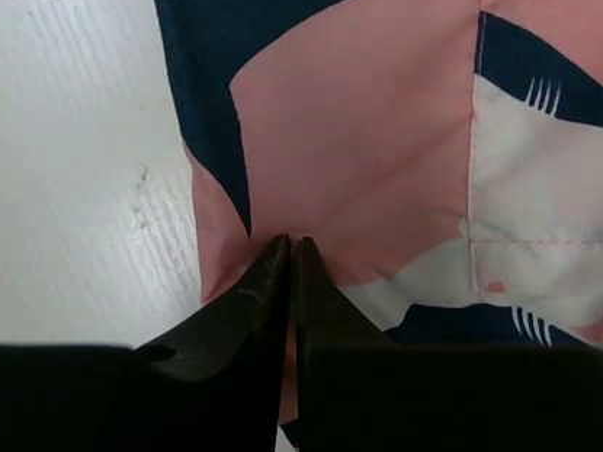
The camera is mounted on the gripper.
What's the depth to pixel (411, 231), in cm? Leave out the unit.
16
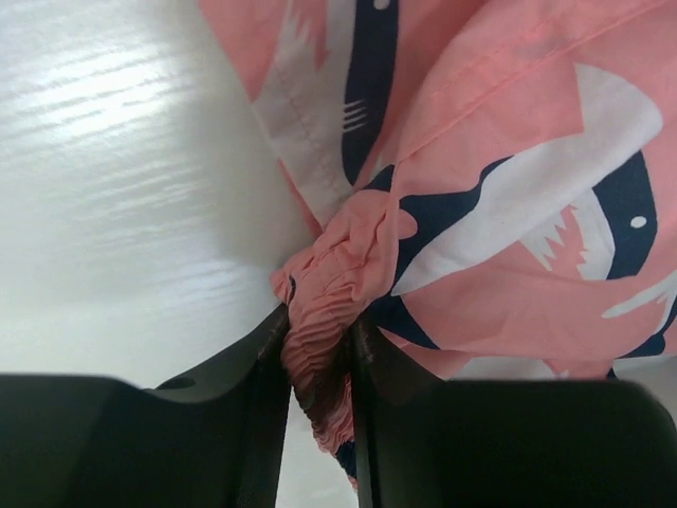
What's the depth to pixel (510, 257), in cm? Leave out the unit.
16
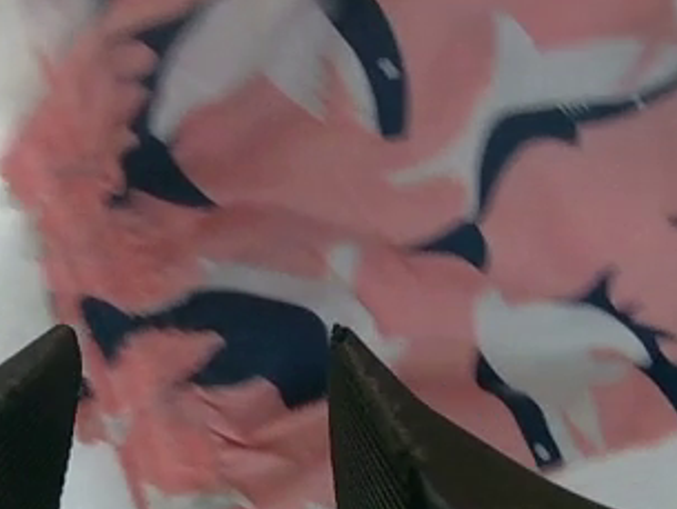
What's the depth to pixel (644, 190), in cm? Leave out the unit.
36
